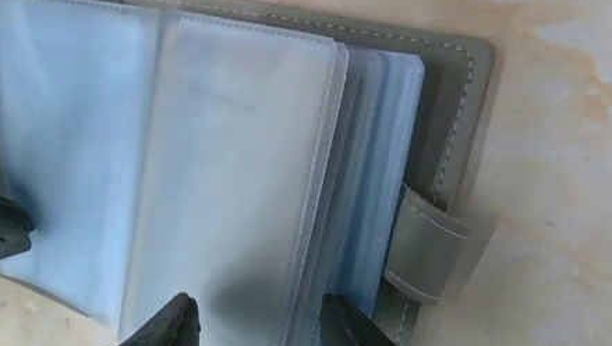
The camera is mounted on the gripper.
Between the point at <365, 49> and the point at <131, 78>, the one lying at greater depth is the point at <131, 78>.
The camera is separated from the point at <59, 78> by 18.4 centimeters.
Along the camera's viewing axis, the point at <149, 218> is 16.5 centimeters out.
